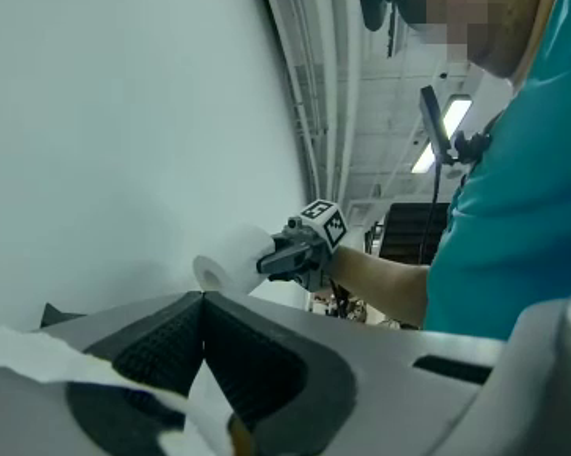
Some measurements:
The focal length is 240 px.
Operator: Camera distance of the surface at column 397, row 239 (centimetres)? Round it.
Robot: 456 centimetres.
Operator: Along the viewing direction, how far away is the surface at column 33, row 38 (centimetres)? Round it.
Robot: 9 centimetres.
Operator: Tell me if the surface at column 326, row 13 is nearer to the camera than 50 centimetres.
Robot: No.
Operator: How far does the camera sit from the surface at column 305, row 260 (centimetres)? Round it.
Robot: 44 centimetres.
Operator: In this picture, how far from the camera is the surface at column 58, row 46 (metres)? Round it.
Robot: 0.12 metres.
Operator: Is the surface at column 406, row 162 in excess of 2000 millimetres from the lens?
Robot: Yes.
